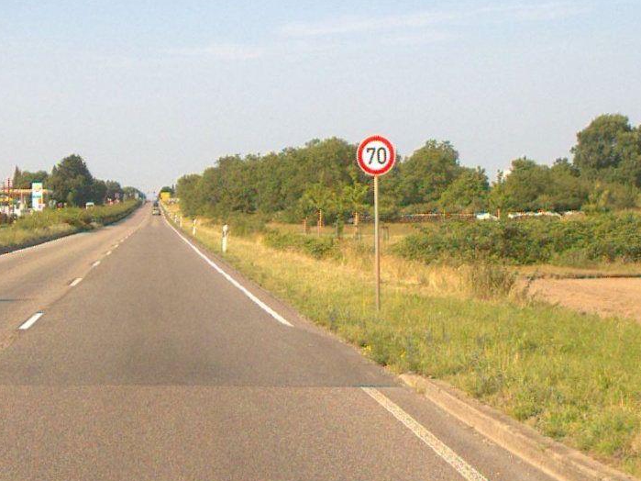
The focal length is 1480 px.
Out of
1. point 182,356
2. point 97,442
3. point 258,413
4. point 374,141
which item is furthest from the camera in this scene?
point 374,141

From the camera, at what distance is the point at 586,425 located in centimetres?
981

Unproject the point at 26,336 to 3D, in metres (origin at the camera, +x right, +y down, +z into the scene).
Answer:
(-3.74, 1.16, 18.62)

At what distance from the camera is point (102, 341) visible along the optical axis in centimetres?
1808

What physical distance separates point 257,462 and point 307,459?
376 millimetres

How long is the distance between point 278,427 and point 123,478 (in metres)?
2.41

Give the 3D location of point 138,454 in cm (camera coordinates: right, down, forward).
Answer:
(-118, 132, 954)

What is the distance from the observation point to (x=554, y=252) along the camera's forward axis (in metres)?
59.1

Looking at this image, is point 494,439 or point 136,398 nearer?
point 494,439

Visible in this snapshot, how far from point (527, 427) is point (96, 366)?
19.6ft

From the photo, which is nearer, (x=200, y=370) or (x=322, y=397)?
(x=322, y=397)

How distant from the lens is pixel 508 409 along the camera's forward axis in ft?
35.7

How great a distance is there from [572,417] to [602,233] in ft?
183

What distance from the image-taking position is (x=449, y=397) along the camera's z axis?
39.4 ft

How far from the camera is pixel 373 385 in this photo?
13.5 m

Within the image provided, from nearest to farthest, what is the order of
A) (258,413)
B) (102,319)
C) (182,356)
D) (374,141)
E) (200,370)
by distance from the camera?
(258,413), (200,370), (182,356), (102,319), (374,141)

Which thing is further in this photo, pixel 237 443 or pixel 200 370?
pixel 200 370

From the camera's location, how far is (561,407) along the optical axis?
1078 cm

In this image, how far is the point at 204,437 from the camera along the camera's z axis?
1027cm

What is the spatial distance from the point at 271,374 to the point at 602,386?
379 cm

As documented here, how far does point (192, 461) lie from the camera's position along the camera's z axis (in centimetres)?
915

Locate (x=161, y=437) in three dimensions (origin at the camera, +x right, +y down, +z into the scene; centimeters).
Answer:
(-110, 130, 1023)

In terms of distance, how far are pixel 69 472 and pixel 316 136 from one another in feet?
46.9
